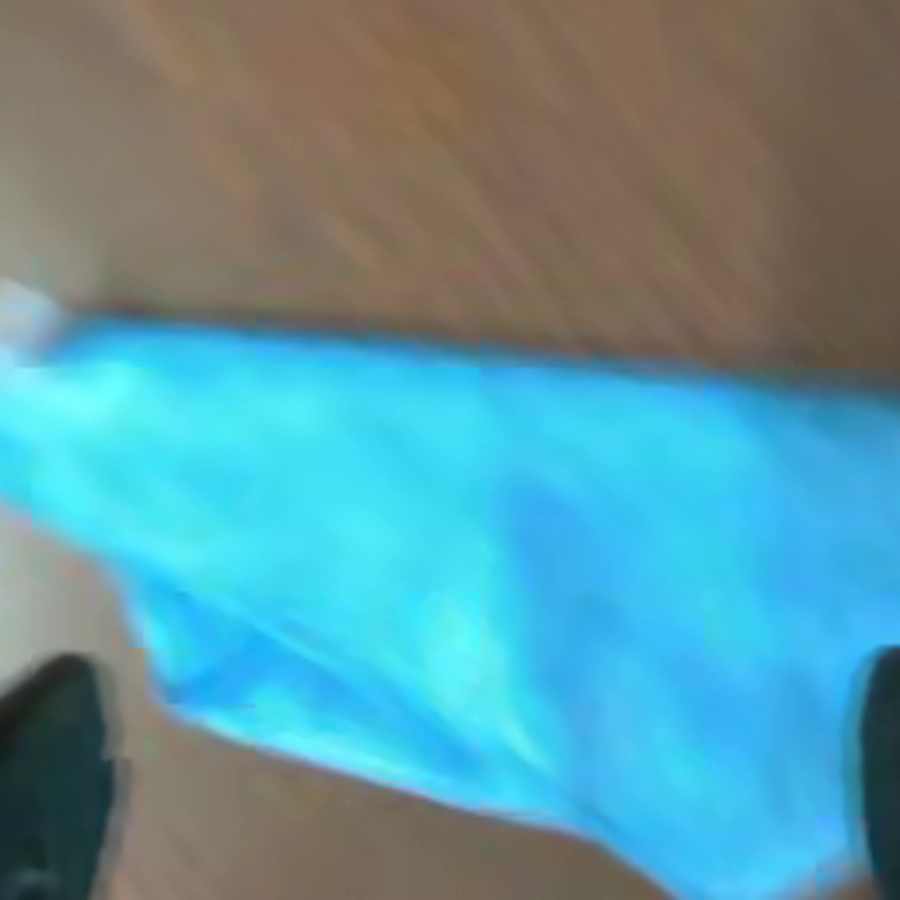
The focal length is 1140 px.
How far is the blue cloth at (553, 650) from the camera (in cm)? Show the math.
Real span ~ 13.8 cm
Endpoints: (538, 819), (581, 366)
Apparent span = sqrt((581 - 538)**2 + (819 - 366)**2) = 455 px
Distance from the camera = focal length * real span / apparent span = 1140 * 13.8 / 455 = 34.6 cm
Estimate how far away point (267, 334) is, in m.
0.335
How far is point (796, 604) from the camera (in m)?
0.354
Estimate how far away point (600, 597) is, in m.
0.346
